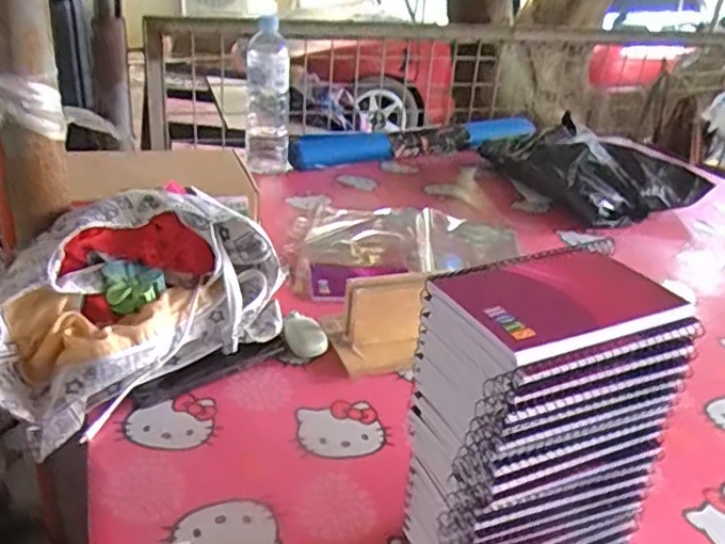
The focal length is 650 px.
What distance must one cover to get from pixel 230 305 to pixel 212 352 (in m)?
0.051

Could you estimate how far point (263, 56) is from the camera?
1123mm

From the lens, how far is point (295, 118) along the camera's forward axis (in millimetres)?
1383

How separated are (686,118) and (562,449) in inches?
55.12

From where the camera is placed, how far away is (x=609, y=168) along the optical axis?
1130mm

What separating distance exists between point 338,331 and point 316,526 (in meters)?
0.252

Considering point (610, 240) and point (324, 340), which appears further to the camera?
point (610, 240)

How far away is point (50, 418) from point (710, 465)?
1.883ft

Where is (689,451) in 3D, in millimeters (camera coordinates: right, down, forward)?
(293, 161, 607)

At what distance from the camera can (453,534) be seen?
38.7 centimetres

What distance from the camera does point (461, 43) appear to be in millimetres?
1461

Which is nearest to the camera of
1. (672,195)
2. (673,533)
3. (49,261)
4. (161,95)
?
(673,533)

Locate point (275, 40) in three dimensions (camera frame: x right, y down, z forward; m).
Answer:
(-0.156, -0.414, 1.161)

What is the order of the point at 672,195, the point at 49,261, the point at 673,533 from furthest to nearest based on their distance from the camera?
1. the point at 672,195
2. the point at 49,261
3. the point at 673,533

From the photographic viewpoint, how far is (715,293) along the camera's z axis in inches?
35.92

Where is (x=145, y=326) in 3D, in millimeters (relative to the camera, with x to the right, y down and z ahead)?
(-201, 51, 595)

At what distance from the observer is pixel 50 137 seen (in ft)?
2.069

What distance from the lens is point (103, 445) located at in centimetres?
56.0

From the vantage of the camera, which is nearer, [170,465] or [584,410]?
[584,410]

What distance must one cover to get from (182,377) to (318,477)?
17.9cm

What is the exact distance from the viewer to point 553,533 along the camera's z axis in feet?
1.400

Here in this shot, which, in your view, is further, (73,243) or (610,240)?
(610,240)

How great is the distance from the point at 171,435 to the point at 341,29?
0.965 metres
